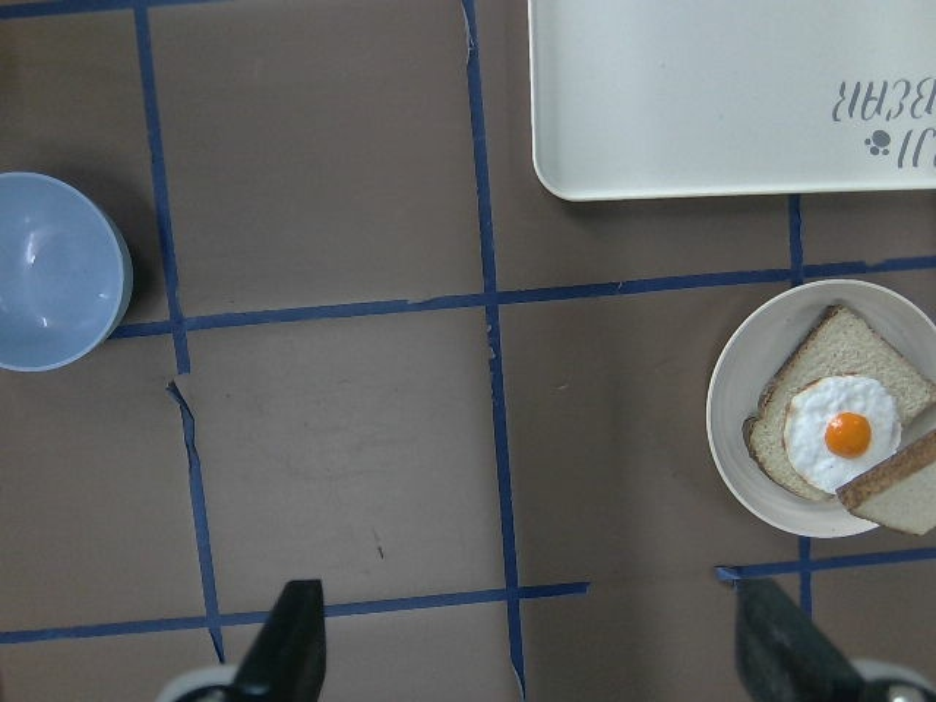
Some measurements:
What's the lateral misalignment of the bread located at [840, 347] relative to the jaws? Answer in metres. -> 0.263 metres to the right.
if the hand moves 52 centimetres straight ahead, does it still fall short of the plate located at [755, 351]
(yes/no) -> No.
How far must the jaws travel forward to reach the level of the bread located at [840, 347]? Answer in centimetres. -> 35.9 centimetres.
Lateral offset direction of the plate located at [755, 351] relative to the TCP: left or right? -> Right.
